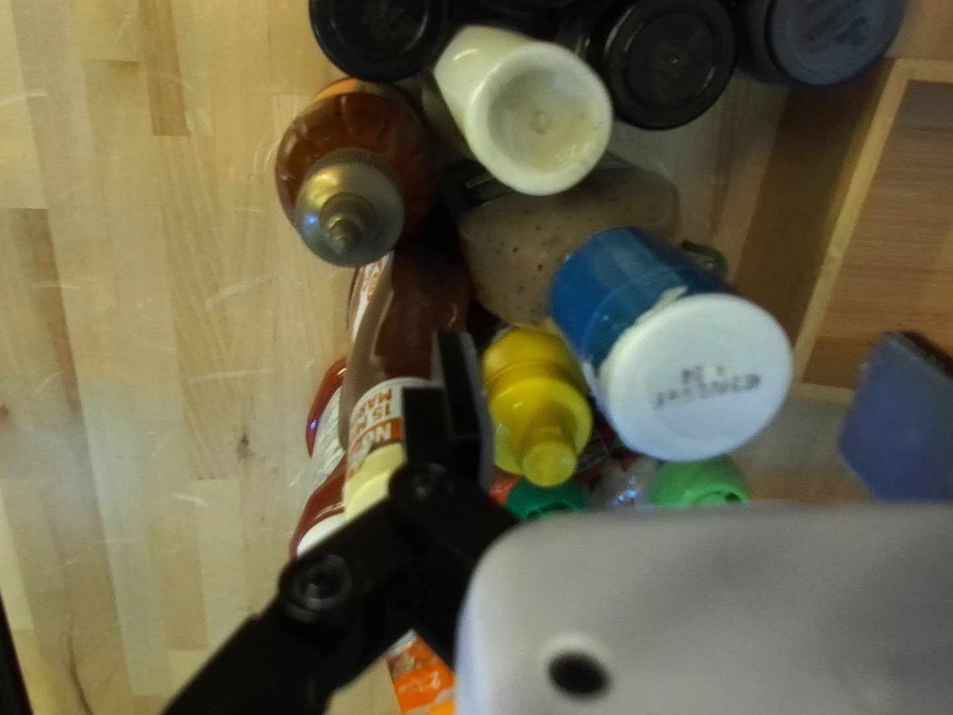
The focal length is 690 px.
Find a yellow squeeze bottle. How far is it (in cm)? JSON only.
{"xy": [533, 390], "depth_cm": 23.6}
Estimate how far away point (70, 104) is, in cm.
32.4
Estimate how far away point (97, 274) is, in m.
0.358
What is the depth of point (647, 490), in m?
0.273
